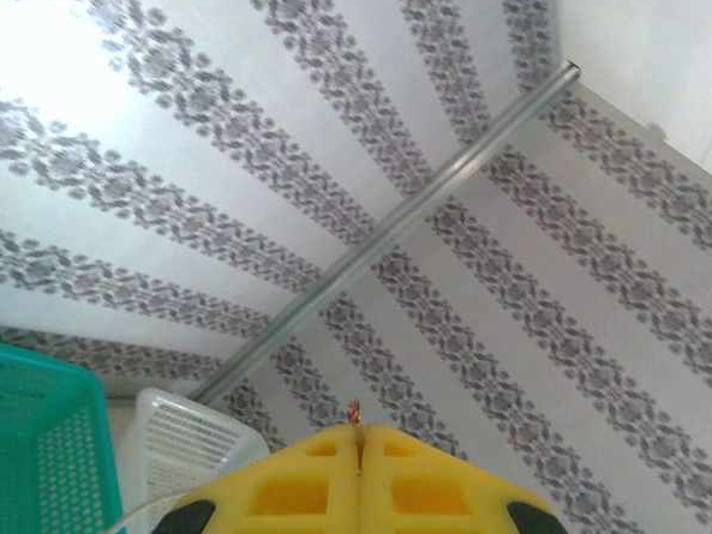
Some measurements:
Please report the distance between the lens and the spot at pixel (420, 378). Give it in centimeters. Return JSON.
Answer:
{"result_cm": 80.7}
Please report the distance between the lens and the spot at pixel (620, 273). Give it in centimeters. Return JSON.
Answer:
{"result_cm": 72.2}
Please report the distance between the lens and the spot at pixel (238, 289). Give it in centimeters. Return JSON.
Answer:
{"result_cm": 78.2}
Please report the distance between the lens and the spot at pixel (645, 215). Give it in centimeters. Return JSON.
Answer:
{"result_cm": 72.8}
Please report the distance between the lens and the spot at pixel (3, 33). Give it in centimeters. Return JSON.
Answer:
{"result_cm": 36.0}
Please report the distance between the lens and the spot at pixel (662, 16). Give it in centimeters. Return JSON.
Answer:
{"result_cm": 207.8}
